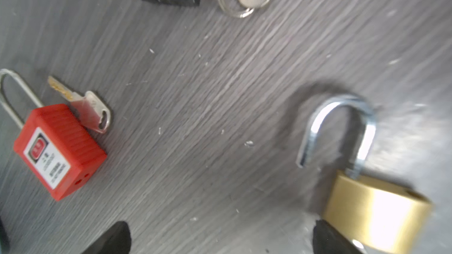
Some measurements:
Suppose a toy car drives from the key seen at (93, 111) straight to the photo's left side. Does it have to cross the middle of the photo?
no
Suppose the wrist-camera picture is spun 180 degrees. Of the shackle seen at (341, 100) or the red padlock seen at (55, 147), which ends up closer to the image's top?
the red padlock
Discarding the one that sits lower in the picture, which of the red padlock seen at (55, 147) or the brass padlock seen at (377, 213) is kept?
the red padlock
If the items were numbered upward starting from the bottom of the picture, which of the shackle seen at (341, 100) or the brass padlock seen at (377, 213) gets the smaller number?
the brass padlock
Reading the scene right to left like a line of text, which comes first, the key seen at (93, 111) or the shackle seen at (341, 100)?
the shackle
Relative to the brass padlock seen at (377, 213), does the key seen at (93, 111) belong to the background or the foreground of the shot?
the background
